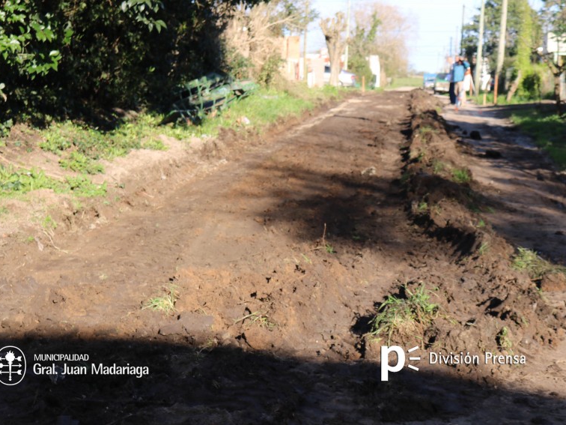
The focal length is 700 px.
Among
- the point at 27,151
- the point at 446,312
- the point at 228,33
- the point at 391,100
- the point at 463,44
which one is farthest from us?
the point at 463,44

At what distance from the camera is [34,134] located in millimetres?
11242

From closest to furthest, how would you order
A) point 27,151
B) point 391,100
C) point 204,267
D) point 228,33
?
point 204,267, point 27,151, point 228,33, point 391,100

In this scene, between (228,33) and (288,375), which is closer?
(288,375)

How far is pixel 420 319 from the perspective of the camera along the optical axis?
574cm

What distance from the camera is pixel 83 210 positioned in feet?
29.3

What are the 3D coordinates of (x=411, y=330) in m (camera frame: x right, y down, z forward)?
(1.03, 0.95, 5.60)

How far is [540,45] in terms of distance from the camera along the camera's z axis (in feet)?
75.2

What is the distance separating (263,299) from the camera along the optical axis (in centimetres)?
624

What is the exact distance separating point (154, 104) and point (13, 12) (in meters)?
6.77

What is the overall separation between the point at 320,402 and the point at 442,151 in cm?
954

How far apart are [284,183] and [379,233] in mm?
3213

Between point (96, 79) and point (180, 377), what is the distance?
8989 millimetres

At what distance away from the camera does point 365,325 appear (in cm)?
594

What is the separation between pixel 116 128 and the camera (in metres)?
13.0

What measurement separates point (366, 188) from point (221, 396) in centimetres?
717

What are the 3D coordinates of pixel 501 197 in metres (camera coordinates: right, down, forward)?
(3.49, -0.24, 11.22)

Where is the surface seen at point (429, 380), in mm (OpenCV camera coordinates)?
(1048, 1201, 5019)

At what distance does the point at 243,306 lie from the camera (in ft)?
20.0

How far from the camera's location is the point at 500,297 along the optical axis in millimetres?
6341

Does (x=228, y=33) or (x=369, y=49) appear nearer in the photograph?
(x=228, y=33)

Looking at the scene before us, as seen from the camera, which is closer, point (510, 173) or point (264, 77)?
point (510, 173)

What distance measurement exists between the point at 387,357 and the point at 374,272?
2157 mm
